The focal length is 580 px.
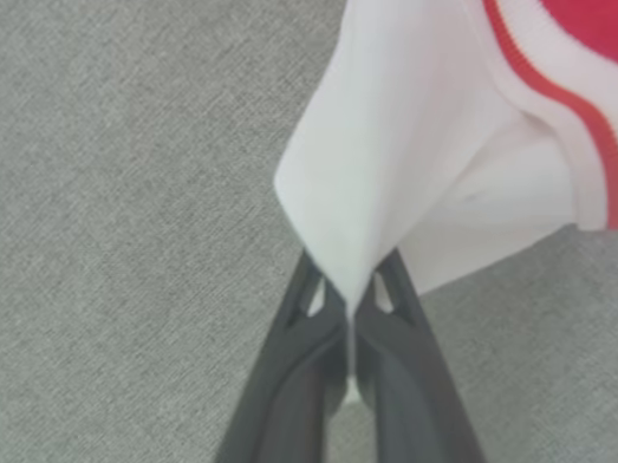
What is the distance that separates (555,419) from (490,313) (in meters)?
0.04

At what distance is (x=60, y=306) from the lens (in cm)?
21.6

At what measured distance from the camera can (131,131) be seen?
0.675 feet

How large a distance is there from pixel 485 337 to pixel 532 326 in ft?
0.05

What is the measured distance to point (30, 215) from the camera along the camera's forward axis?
219 mm

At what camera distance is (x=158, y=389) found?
20.5 centimetres

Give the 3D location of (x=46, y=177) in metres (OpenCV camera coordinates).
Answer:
(-0.093, -0.020, 0.217)

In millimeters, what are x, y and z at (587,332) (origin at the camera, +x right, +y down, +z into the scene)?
(83, 30, 165)

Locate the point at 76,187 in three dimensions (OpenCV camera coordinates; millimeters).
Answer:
(-82, -16, 213)

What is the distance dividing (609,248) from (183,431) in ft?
0.49

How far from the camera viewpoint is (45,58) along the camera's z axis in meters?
0.22

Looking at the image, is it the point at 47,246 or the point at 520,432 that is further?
the point at 47,246

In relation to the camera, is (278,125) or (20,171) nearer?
(278,125)

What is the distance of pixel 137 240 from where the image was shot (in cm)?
20.6

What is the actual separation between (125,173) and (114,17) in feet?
0.18

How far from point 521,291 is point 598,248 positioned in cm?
2.6

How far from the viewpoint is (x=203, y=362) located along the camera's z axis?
20.0cm

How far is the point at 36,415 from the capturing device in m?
0.22

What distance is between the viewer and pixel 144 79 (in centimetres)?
20.4

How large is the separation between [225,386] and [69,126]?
107mm
